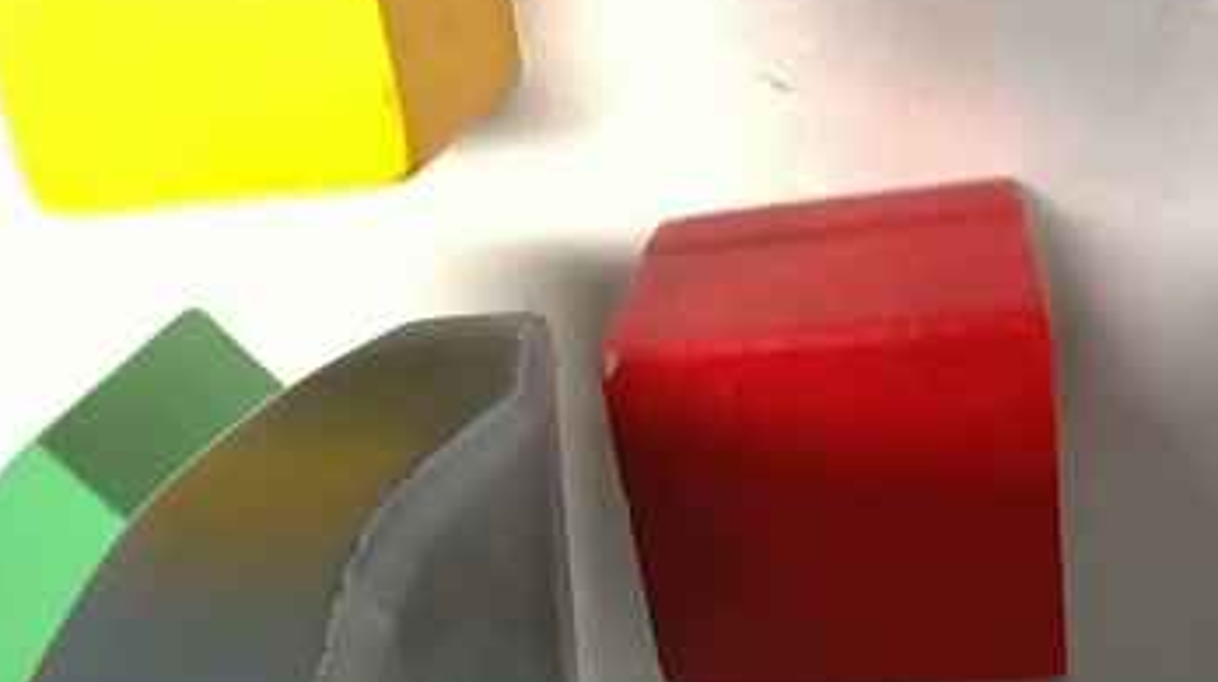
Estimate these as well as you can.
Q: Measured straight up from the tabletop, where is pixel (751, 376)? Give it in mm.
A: Its height is 39mm.
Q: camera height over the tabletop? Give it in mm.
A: It's 153mm up.
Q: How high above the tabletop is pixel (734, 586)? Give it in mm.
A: Its height is 41mm.
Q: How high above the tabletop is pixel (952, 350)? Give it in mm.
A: Its height is 38mm.
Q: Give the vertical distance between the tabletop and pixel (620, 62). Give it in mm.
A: It's 0mm up.
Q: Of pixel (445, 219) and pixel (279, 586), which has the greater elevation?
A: It's pixel (279, 586).
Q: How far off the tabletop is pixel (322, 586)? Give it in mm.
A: It's 86mm up.
